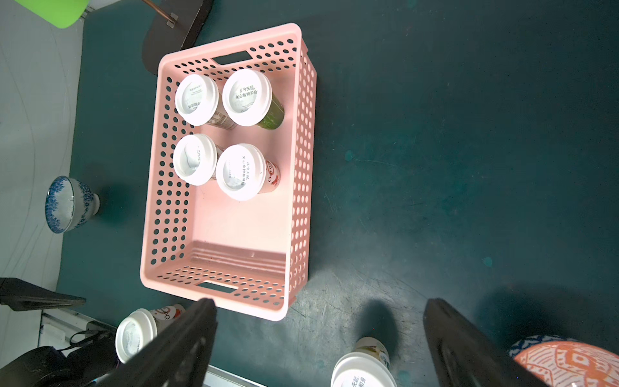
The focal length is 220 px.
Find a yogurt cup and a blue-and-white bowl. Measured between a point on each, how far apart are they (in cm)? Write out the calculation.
Yogurt cup: at (248, 175), depth ≈ 29.1 cm
Blue-and-white bowl: at (72, 203), depth ≈ 47.1 cm
Gap across the image ≈ 44.2 cm
Depth gap = 47.1 − 29.1 = 18.0 cm
Total distance = √(gap across the image² + depth gap²) = √(44.2² + 18.0²) = 47.7 cm
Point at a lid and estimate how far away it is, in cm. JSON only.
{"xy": [248, 92], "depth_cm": 30.7}
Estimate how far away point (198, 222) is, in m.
0.41
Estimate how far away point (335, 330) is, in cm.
30.6
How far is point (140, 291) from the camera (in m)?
0.45
